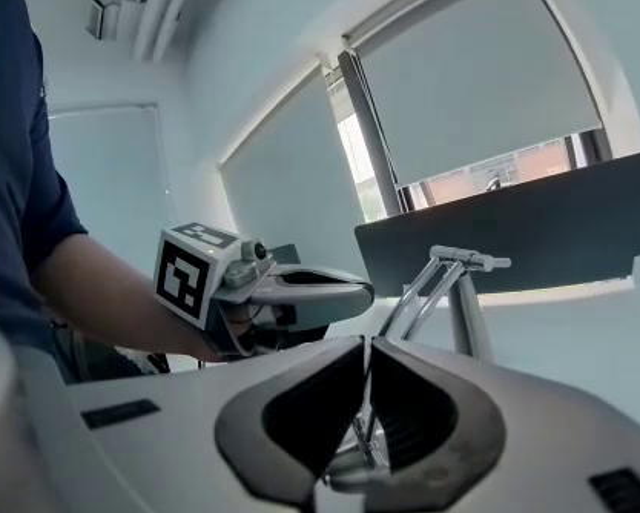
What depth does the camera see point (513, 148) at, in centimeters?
Roughly 48.2cm.
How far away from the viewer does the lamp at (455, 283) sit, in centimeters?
Maybe 14.8cm.
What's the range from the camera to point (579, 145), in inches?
Point (579, 145) sits about 15.1in away.
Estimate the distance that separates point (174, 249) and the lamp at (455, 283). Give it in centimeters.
About 22.3cm, straight-line.
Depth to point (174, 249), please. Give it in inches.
Point (174, 249) sits about 7.4in away.
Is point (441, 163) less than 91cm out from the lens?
Yep.
